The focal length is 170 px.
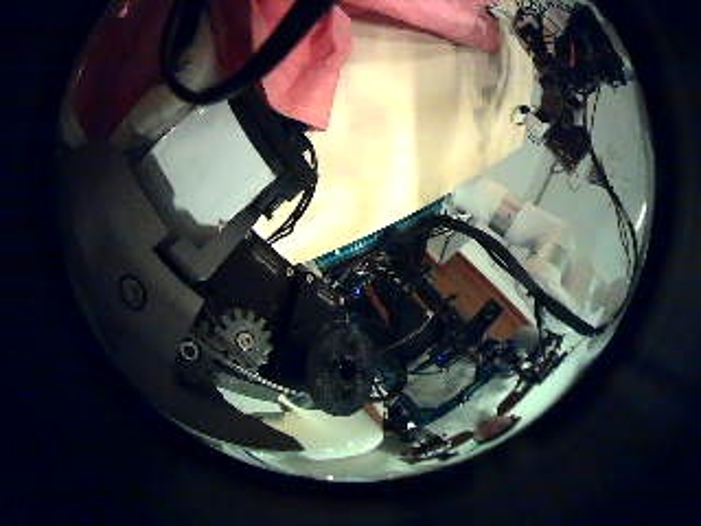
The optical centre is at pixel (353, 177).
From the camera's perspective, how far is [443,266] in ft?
4.269

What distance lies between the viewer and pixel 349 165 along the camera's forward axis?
6.46 inches

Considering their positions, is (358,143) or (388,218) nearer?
(358,143)

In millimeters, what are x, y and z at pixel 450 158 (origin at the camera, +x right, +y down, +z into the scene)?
(151, -29, 235)

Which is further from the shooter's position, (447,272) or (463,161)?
(447,272)

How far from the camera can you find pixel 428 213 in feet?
1.205

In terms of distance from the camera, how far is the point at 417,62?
0.140 m

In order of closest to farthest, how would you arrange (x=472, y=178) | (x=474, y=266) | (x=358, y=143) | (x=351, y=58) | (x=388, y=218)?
(x=351, y=58), (x=358, y=143), (x=388, y=218), (x=472, y=178), (x=474, y=266)

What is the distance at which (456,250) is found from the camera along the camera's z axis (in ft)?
4.074

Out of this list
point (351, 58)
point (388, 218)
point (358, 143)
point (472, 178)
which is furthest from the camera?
point (472, 178)

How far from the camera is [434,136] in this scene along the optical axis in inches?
7.78

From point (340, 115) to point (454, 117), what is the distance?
16.4cm

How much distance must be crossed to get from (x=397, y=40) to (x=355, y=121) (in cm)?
8.8

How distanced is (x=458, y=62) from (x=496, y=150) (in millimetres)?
268

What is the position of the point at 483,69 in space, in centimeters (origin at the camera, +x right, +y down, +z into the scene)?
(20.0, -16.7, 18.1)

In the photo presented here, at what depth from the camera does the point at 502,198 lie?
26.0cm

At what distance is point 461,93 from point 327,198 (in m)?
0.220

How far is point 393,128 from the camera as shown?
16.5cm

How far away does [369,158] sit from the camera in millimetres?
170

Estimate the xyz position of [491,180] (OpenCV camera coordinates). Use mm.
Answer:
(310, 8, 301)

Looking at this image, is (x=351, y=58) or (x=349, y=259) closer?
(x=351, y=58)

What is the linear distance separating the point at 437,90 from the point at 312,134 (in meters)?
0.150

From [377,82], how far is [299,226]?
0.166 m
